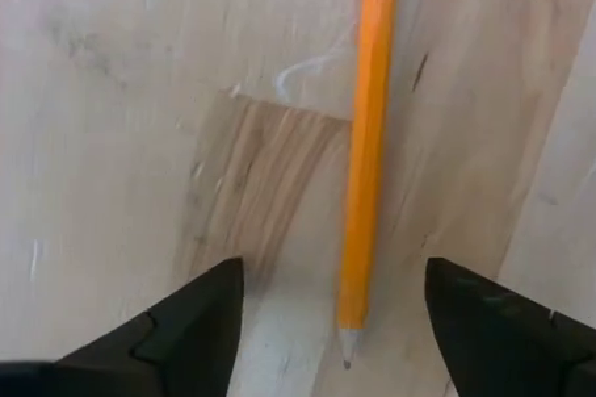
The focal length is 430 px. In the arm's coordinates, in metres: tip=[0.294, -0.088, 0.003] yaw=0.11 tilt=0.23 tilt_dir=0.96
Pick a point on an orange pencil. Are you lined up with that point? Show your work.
Orange pencil: at (362, 158)
Where the gripper would land: (337, 275)
Error right in the image ≈ 0.004 m
Error up in the image ≈ 0.031 m
Image right, in the arm's axes = (cos(yaw), sin(yaw)) = (cos(0.11), sin(0.11)) = (0.994, 0.110)
Image up, in the arm's axes = (-sin(yaw), cos(yaw)) = (-0.110, 0.994)
Move = error right · image right + error up · image up = 0.004 · (0.994, 0.110) + 0.031 · (-0.110, 0.994) = (0.001, 0.031) m
Target = tip + move = (0.294, -0.088) + (0.001, 0.031) = (0.295, -0.057) m
Distance to move = √(0.001² + 0.031²) = 0.031 m
Lined up (within 0.02 m)? 0.031 ≥ 0.02, so no
